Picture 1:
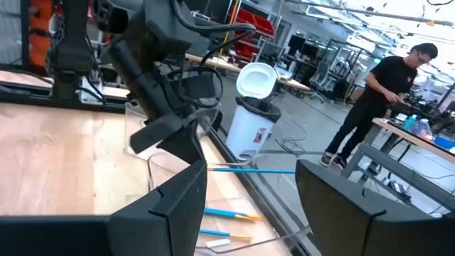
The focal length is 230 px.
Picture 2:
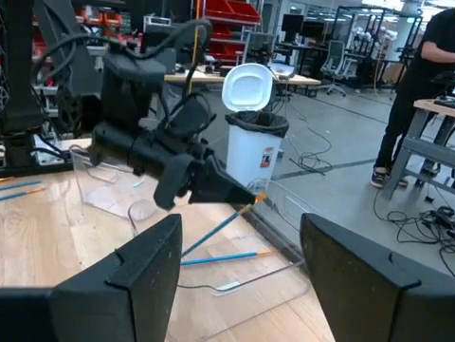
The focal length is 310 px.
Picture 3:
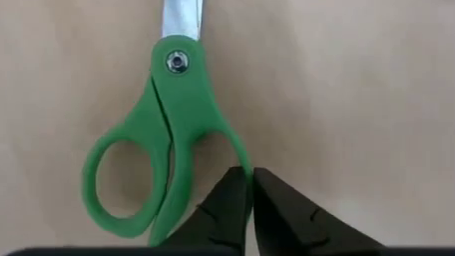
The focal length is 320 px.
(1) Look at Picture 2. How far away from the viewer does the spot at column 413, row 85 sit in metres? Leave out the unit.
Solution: 2.43
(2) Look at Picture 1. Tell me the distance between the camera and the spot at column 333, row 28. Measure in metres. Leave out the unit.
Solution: 5.13
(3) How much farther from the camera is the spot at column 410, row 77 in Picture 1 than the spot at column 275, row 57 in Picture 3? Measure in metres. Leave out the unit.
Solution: 2.27
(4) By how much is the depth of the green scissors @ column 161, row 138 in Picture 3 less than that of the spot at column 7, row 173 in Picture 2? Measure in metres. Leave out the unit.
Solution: 0.50
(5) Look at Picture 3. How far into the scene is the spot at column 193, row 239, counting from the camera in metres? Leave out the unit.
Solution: 0.06
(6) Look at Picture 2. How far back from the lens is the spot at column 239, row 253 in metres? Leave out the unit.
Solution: 0.50
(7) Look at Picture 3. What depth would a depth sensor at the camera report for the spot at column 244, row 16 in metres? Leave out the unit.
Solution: 0.11
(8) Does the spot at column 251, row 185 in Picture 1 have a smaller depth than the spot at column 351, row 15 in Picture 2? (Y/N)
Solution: Y
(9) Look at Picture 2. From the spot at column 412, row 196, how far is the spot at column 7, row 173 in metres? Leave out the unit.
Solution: 2.99
